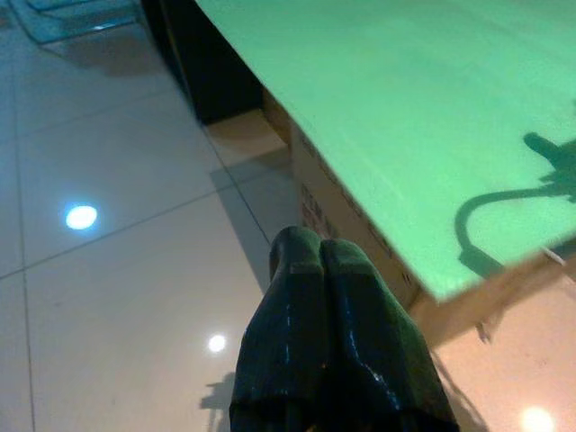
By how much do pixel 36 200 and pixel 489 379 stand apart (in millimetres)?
1170

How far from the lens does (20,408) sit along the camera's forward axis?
688 millimetres

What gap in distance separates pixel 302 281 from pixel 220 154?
105.2 centimetres

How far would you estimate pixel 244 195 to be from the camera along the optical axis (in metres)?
0.978

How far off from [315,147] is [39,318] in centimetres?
81.9

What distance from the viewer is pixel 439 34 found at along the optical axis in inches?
14.34

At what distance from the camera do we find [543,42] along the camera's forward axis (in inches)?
13.69

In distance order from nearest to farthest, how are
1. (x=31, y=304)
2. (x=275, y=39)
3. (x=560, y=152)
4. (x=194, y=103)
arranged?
(x=560, y=152) < (x=275, y=39) < (x=31, y=304) < (x=194, y=103)

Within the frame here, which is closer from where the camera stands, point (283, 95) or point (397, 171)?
point (397, 171)

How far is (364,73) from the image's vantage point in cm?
32.4

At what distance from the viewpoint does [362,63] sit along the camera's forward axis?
33.5cm

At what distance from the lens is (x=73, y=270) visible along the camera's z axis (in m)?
0.856

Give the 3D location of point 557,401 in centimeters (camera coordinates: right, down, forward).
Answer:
(50.2, 34.8, 69.0)

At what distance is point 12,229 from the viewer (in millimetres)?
927

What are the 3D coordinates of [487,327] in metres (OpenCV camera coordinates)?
(0.415, 0.233, 0.774)

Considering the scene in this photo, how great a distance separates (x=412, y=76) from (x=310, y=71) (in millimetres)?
89

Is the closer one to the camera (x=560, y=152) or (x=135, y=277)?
(x=560, y=152)
